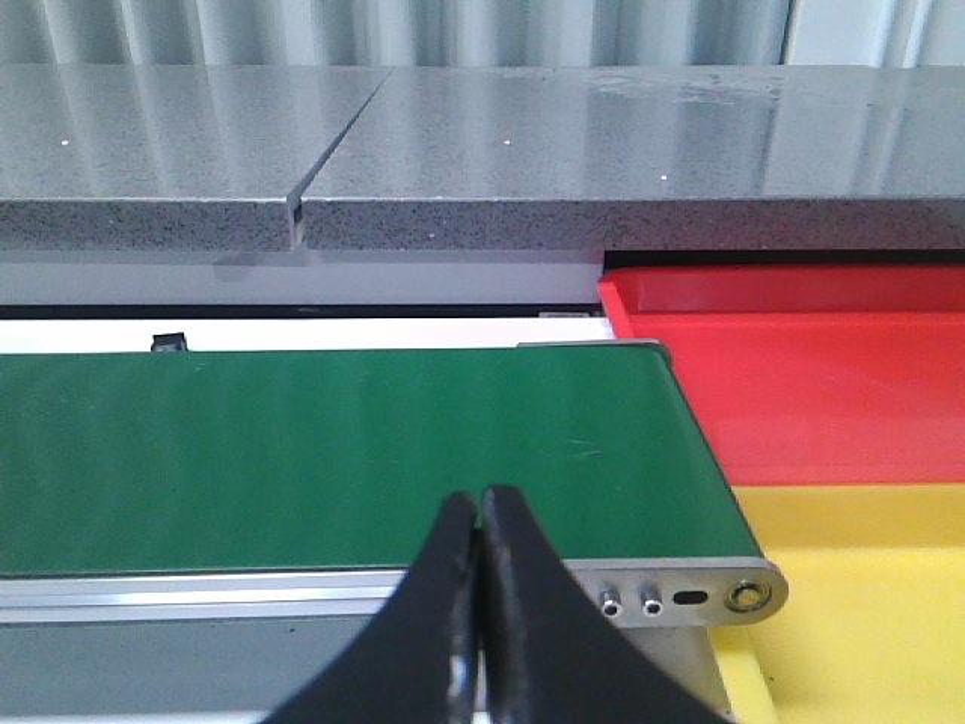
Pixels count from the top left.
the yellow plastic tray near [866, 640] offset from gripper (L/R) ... right: 15.4 centimetres
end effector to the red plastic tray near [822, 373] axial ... 35.4 centimetres
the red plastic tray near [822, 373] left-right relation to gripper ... right
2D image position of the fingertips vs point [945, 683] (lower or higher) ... higher
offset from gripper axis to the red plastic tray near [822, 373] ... right: 21.9 centimetres, then down: 11.7 centimetres
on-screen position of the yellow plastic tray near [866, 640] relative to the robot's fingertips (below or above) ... below
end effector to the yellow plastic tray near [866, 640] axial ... 14.6 centimetres
